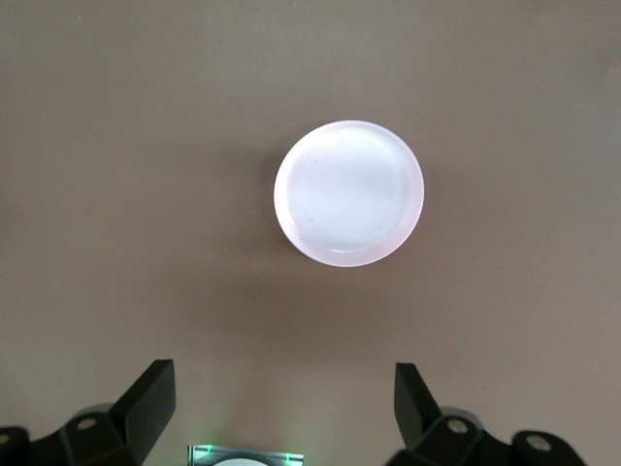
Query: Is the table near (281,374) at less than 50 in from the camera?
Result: Yes
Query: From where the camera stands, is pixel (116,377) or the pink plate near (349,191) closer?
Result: pink plate near (349,191)
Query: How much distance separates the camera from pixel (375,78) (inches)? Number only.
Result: 17.1
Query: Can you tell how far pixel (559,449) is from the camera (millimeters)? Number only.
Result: 94
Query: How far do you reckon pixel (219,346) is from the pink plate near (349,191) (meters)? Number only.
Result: 0.297
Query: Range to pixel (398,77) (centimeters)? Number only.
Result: 43.4
